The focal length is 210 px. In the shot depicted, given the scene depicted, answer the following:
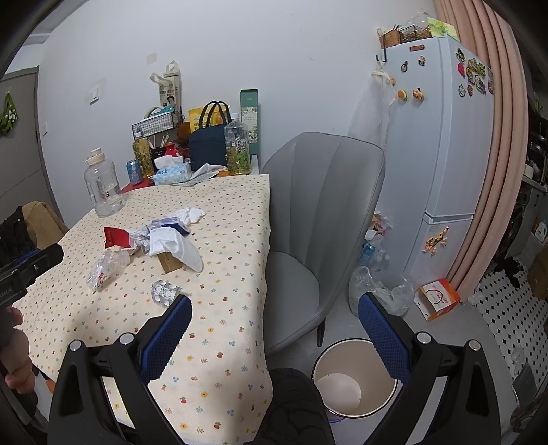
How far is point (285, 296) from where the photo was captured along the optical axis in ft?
2.120

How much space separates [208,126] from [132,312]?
0.826m

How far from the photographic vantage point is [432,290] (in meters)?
0.964

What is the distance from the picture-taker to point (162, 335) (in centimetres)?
7.3

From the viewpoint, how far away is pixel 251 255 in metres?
0.364

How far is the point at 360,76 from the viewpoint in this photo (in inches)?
33.88

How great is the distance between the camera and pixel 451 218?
2.513 ft

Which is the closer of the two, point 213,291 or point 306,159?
point 213,291

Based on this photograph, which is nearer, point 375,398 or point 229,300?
point 229,300

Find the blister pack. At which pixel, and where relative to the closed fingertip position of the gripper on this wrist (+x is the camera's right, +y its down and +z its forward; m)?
(164,291), offset (-0.151, 0.041, 0.124)

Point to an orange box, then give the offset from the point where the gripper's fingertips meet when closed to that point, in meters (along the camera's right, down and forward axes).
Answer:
(437,300), offset (0.941, 0.341, 0.773)

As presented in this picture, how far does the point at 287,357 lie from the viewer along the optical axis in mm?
864

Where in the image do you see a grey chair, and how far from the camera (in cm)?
(318, 212), 67.0 cm

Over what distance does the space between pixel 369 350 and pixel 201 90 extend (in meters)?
1.351

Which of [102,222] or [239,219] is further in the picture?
[102,222]

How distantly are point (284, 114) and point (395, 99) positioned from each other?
59.7 centimetres

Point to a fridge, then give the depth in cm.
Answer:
(445, 154), 59.5 cm

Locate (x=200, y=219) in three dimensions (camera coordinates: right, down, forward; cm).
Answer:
(-17.3, -3.5, 47.5)

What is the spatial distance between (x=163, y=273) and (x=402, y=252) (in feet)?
3.661

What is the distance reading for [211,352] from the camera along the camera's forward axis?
0.696 ft

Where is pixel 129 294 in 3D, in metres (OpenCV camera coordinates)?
(-0.238, 0.100, 0.279)

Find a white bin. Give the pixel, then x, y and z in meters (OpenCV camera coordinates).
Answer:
[352, 380], at (0.281, 0.520, 0.580)
